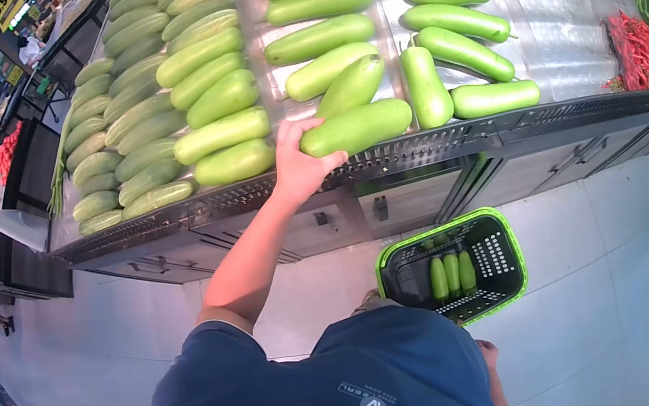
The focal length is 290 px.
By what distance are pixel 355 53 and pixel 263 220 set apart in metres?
0.35

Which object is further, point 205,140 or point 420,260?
point 420,260

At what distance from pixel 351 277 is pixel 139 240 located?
3.404 ft

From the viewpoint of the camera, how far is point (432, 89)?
0.49m

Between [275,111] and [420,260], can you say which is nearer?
[275,111]

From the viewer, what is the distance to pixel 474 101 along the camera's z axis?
19.67 inches

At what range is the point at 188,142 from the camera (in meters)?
0.56

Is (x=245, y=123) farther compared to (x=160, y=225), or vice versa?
(x=160, y=225)

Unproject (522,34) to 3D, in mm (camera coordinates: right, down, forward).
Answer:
(459, -407, 480)

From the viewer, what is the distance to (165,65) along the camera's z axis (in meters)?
0.56

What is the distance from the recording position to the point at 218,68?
54.0 cm

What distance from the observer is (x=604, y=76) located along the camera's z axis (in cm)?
48.0

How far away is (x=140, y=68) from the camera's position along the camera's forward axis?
56.8 cm

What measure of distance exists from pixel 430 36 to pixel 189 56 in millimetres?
528

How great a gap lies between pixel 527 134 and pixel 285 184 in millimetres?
614

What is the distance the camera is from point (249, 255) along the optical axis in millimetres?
390

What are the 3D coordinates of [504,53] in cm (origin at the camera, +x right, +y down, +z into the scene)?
(42.3, -36.6, 52.6)

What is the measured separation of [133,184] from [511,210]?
1.66 m

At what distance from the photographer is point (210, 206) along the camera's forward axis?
2.226 ft

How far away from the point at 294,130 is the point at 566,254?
5.539 ft

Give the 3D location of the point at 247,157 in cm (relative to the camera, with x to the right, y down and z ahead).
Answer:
(-15.0, -8.7, 54.2)
